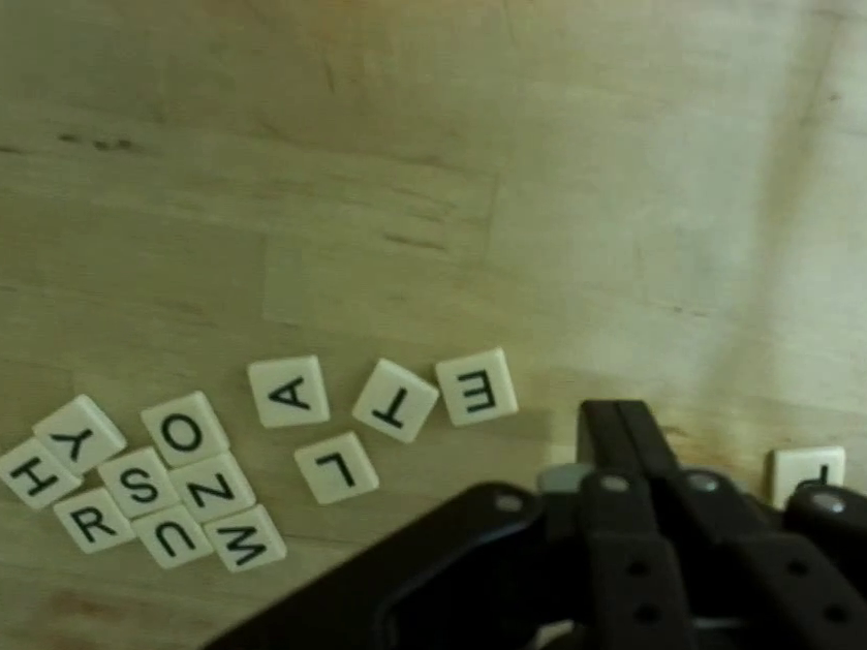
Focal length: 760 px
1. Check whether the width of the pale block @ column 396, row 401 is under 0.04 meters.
yes
